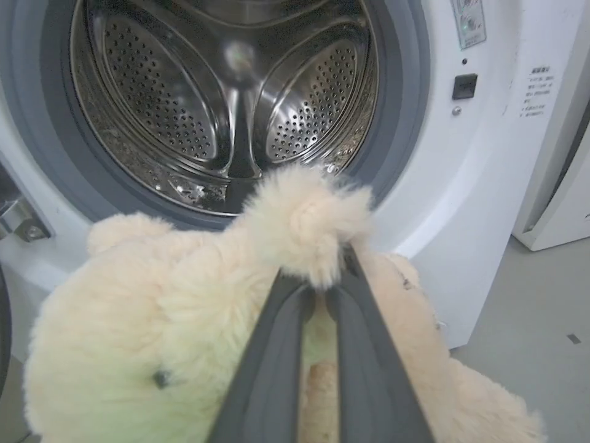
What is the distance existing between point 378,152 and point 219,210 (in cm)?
21.8

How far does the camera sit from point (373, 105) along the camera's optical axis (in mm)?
315

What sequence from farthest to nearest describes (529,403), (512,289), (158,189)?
(512,289) > (529,403) > (158,189)

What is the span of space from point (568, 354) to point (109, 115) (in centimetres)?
80.9

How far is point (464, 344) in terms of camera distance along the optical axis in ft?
1.68

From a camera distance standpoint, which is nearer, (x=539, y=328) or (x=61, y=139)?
(x=61, y=139)

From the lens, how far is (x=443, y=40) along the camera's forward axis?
0.774ft

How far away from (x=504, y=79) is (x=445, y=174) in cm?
10.6

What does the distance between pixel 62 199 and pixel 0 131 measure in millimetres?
66

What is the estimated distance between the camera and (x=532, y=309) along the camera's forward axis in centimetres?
57.1

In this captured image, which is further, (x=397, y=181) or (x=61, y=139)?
(x=397, y=181)

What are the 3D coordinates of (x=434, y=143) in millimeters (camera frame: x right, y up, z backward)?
(143, 80, -291)

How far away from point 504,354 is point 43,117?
721 mm

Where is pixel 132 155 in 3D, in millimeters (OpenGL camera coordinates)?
(-191, 78, -368)

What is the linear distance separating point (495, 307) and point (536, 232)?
222 mm

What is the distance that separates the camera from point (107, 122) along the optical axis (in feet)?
1.10

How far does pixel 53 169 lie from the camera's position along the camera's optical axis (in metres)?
0.26

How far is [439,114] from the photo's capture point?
274mm

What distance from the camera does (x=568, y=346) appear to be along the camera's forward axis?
0.50 m

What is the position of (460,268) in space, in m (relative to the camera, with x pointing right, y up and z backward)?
(0.222, -0.064, -0.381)

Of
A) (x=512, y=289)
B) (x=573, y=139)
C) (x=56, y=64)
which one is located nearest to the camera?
(x=56, y=64)

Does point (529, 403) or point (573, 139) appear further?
point (573, 139)

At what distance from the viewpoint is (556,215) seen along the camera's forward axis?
598 mm
